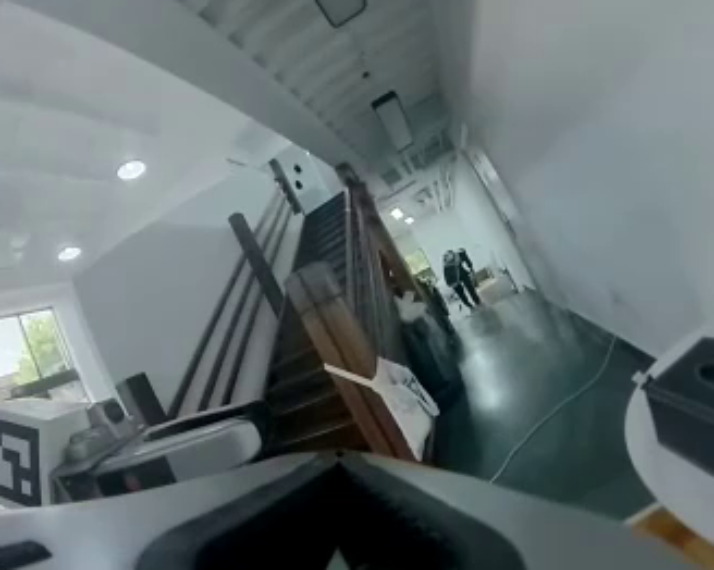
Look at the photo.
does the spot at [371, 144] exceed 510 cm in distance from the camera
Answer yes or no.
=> No.
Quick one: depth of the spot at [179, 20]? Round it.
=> The depth is 110 cm.
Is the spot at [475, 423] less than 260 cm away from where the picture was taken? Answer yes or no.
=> Yes.
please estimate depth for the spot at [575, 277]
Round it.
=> Roughly 220 cm.
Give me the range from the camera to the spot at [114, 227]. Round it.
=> Close to 587 cm.
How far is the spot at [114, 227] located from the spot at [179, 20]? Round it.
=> Looks like 644 cm.
